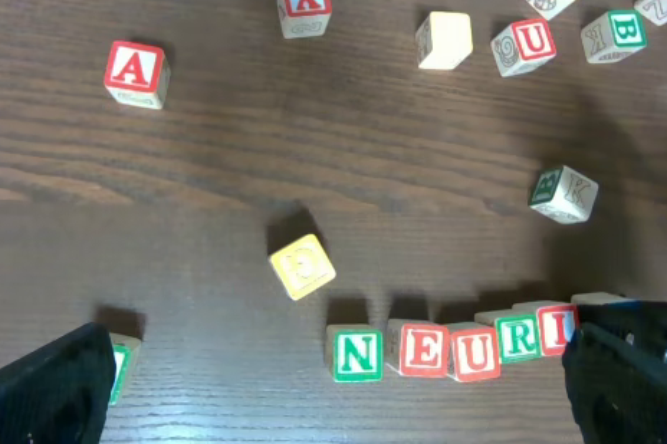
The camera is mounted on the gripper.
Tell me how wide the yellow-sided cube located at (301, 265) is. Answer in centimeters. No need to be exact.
roughly 3 cm
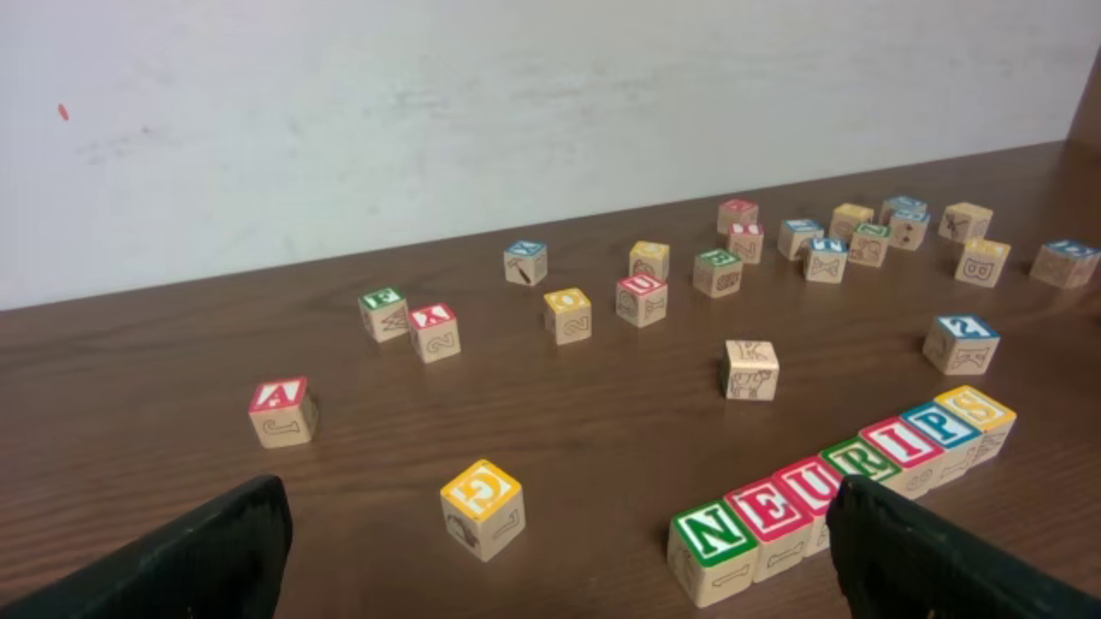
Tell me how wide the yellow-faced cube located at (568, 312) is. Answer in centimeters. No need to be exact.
roughly 3 cm
